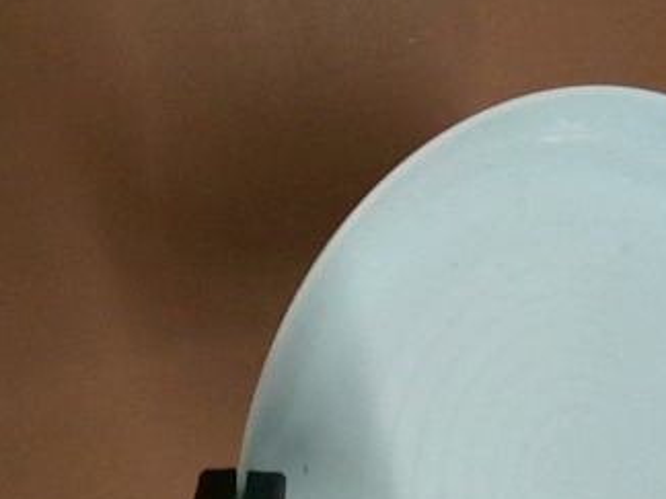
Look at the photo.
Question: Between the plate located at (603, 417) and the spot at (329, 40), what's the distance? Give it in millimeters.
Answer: 276 millimeters

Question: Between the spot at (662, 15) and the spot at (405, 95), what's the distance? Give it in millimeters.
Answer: 153 millimeters

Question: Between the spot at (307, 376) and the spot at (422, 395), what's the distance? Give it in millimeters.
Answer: 30 millimeters

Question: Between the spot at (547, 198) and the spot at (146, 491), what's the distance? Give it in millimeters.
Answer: 355 millimeters

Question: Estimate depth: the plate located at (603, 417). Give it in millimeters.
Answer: 198 millimeters

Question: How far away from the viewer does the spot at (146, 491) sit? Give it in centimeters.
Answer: 46.5 centimeters

